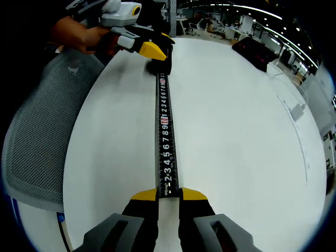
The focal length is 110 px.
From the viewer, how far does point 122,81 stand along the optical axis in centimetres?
22.6

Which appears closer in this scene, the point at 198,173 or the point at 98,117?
the point at 198,173

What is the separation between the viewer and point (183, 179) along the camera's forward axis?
0.128 m

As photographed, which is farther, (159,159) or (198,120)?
(198,120)

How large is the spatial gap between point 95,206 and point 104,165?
6.7 centimetres

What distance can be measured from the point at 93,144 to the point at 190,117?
0.163m

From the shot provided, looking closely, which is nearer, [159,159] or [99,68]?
[159,159]

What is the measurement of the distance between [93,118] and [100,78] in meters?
0.160

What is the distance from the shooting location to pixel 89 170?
13.3cm

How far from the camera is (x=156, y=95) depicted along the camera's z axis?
0.618 feet

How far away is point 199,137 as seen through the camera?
152 millimetres

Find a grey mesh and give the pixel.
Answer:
(37, 136)

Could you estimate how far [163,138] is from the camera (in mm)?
136

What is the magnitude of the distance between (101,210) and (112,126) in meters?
0.135

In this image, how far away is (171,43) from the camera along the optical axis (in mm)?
195

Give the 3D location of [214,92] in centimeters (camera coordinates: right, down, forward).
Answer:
(8.7, -7.8, 19.1)

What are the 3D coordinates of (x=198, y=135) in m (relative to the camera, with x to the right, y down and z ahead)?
(0.041, 0.003, 0.154)

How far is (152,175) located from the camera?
0.132 meters
